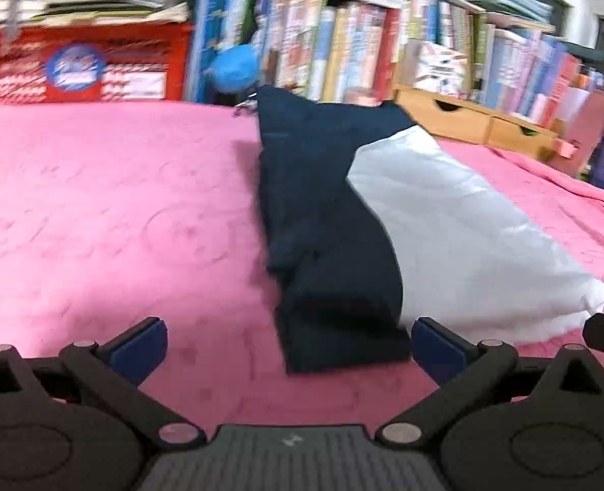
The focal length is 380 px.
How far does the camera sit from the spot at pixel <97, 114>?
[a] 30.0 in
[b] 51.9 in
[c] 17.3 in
c
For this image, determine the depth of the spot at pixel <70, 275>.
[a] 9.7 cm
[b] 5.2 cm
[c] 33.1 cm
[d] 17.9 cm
d
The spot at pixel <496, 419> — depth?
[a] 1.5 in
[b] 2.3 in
b
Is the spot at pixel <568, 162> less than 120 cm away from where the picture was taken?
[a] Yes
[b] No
a
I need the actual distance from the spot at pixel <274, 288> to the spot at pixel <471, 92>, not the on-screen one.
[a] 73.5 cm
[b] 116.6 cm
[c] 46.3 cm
a
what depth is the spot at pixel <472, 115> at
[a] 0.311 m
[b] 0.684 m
b
